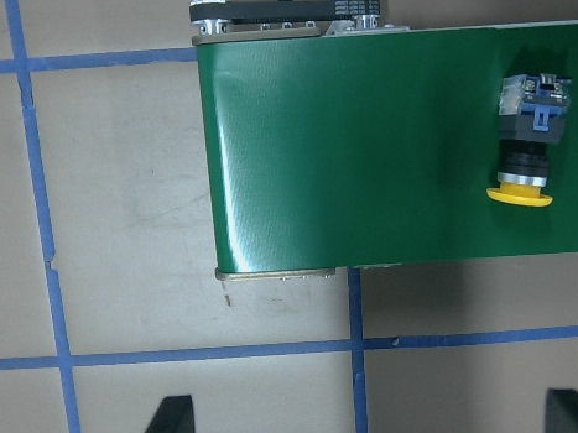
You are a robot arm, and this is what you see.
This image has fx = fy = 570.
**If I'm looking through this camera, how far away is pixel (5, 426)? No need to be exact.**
50 centimeters

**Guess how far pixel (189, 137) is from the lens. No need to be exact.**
44 centimeters

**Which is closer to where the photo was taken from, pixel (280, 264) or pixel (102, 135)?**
pixel (280, 264)

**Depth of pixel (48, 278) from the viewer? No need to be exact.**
47 centimeters

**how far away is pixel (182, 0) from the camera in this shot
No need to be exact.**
42 centimeters

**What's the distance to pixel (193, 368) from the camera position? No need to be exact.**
48 centimeters

